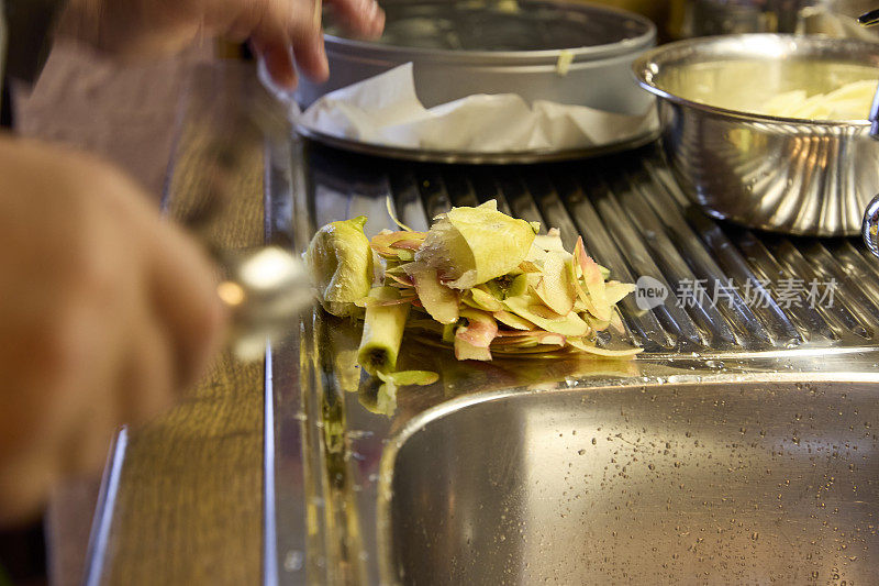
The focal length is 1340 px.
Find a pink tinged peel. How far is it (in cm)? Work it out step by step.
Pixel: (592, 283)
Endpoints: (578, 238), (605, 320)
Size in the image = √((605 − 578)² + (320 − 238)²) = 86 px
Real size ≈ 5.1 cm
Distance = focal length × real size ÷ size in the image = 1340 × 5.1 ÷ 86 = 79.5 cm
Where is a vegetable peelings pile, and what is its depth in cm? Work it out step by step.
Pixel: (465, 289)
Endpoints: (313, 276), (633, 289)
Size in the image = √((633 − 313)² + (289 − 276)²) = 320 px
Real size ≈ 18.2 cm
Distance = focal length × real size ÷ size in the image = 1340 × 18.2 ÷ 320 = 76.2 cm
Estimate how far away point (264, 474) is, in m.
0.66
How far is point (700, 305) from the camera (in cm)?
84.7
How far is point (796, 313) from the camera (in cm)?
83.8
